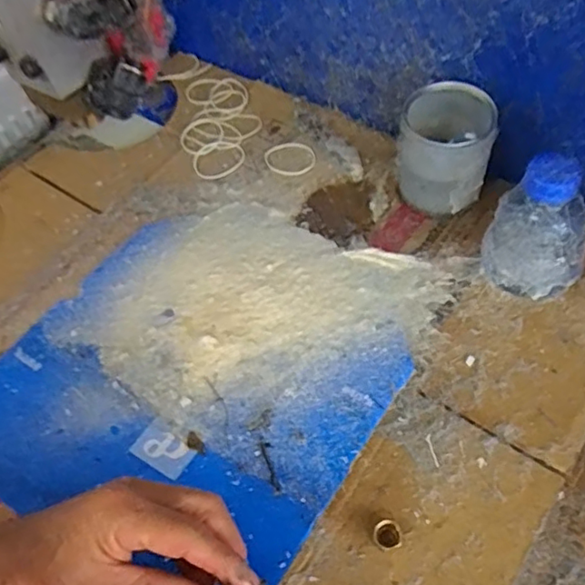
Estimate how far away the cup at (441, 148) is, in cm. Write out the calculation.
Edge pixels: (447, 80), (447, 215)
Actual size ~ 12.6 cm
Apparent size = 215 - 80 = 135 px
Focal length ~ 580 px
Depth = focal length * actual size / apparent size = 580 * 12.6 / 135 = 54.1 cm
